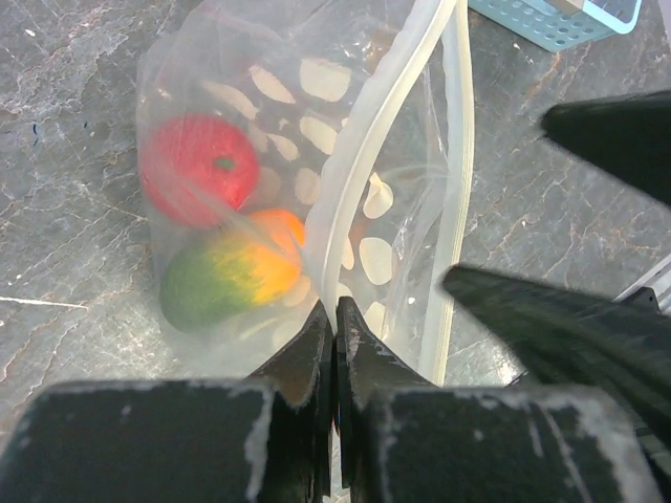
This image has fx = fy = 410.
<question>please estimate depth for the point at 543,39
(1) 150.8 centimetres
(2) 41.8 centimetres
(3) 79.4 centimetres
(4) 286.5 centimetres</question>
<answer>2</answer>
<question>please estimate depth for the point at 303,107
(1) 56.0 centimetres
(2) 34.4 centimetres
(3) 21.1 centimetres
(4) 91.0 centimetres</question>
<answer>2</answer>
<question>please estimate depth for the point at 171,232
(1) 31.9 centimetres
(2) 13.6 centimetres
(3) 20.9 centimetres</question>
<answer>1</answer>
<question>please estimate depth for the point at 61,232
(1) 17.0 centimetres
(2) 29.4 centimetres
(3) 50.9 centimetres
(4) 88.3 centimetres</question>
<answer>2</answer>
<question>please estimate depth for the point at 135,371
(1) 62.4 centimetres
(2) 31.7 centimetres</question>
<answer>2</answer>
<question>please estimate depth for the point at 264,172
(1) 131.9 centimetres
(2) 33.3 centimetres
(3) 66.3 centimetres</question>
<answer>2</answer>
